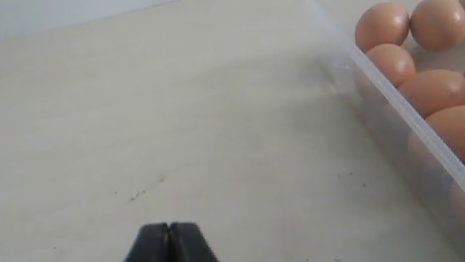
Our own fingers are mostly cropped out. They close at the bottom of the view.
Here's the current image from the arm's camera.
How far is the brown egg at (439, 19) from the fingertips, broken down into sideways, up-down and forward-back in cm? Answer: Right 22.4 cm, up 1.1 cm, forward 31.3 cm
